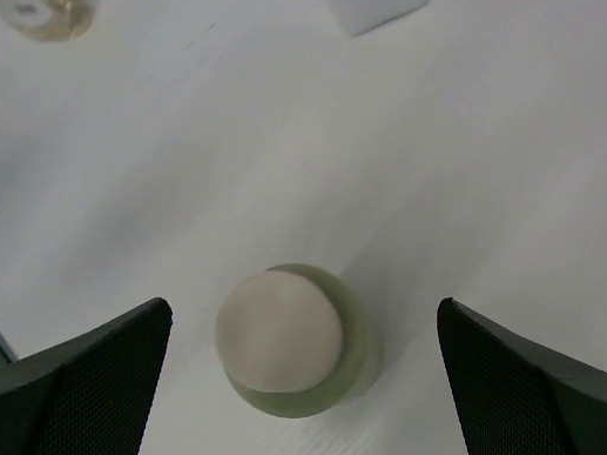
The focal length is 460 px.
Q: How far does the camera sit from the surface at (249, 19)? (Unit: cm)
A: 41.9 centimetres
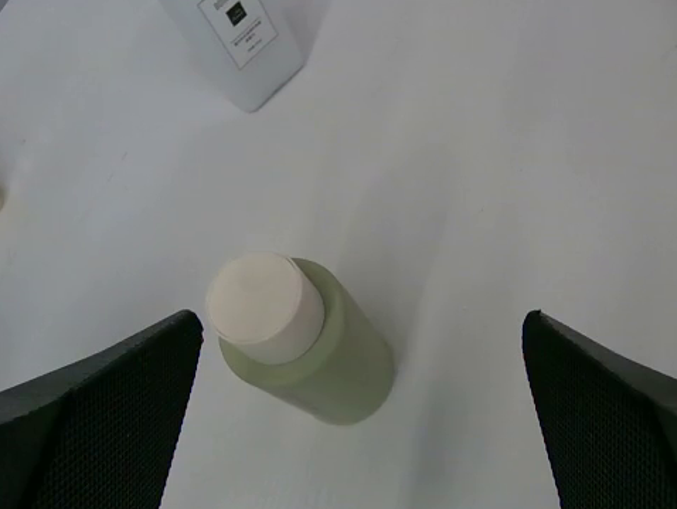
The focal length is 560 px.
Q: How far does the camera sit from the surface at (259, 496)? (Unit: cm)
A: 34.8 centimetres
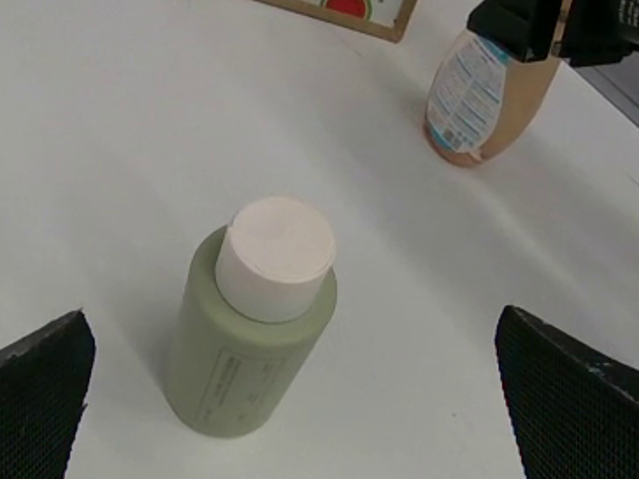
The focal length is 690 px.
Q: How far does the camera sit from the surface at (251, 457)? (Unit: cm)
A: 36.9 centimetres
